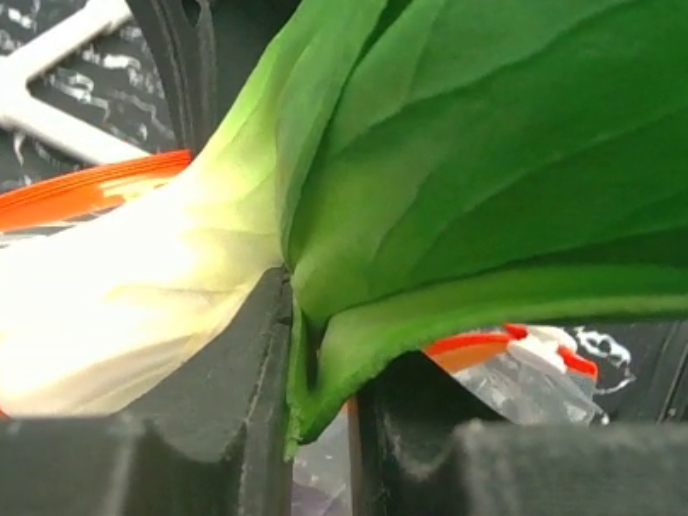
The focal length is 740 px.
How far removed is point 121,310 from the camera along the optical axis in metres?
0.142

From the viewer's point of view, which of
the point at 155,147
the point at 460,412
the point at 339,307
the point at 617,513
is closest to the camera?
the point at 617,513

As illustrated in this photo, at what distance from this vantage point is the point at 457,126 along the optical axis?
75 millimetres

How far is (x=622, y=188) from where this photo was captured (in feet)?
0.227

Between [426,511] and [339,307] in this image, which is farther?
[339,307]

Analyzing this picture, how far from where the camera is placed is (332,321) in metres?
0.105

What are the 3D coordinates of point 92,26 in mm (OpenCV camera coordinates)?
(-233, -215, 665)

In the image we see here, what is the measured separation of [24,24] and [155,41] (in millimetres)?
556

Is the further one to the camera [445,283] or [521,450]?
[445,283]

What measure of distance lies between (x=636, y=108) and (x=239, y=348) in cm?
6.1

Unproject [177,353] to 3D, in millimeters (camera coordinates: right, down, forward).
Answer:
(-31, 18, 138)

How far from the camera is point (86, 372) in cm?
14.2

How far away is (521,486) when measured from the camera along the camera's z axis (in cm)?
3.2

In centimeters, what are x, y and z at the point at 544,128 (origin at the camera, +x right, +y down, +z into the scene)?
(1.9, -1.2, 7.0)

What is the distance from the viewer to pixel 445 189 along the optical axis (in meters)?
0.079

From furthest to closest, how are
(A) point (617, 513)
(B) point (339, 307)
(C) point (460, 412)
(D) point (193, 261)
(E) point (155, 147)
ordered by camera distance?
(E) point (155, 147), (D) point (193, 261), (B) point (339, 307), (C) point (460, 412), (A) point (617, 513)

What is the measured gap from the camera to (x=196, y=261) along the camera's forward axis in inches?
5.38

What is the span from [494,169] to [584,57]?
0.048 feet

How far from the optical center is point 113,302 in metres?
0.143

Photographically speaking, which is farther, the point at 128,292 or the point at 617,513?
the point at 128,292

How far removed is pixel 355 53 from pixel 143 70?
25.25 inches
